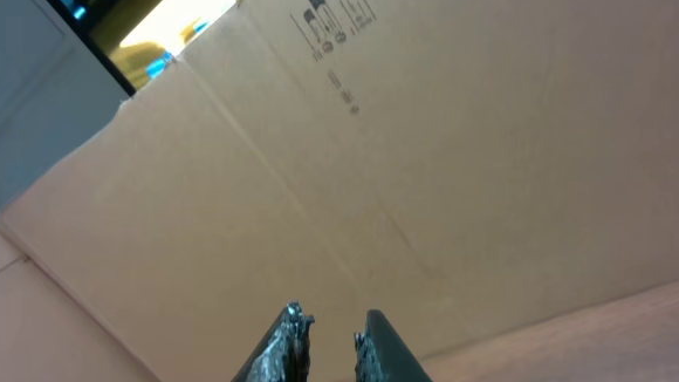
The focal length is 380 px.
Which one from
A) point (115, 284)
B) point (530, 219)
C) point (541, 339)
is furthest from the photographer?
point (115, 284)

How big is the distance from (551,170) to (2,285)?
4.036 feet

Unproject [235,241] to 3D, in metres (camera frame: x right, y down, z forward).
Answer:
(-0.214, 0.105, 0.786)

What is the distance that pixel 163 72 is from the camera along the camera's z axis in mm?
668

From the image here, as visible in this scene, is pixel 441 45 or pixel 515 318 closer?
pixel 441 45

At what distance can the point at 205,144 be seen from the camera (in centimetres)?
70.9

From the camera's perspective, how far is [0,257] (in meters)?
0.96

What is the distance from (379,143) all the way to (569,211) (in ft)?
1.04

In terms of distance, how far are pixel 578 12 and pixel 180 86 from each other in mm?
620

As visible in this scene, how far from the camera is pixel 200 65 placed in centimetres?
64.6

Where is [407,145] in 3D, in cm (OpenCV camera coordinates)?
(11.0, -7.2, 61.2)

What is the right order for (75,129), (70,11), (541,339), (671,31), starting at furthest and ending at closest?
(75,129)
(70,11)
(541,339)
(671,31)

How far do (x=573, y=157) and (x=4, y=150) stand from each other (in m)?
4.25

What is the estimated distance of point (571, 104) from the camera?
529 mm

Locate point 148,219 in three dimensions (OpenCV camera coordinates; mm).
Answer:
(-415, 62, 822)

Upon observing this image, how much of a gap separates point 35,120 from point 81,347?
9.712 ft

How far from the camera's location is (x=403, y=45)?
554 mm

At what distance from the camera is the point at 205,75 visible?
65.2cm

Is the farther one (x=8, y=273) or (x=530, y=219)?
(x=8, y=273)

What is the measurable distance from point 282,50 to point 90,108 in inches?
120.16

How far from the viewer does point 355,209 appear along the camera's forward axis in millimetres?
683

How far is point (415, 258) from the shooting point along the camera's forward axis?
695 mm

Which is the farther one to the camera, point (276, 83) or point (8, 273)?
point (8, 273)
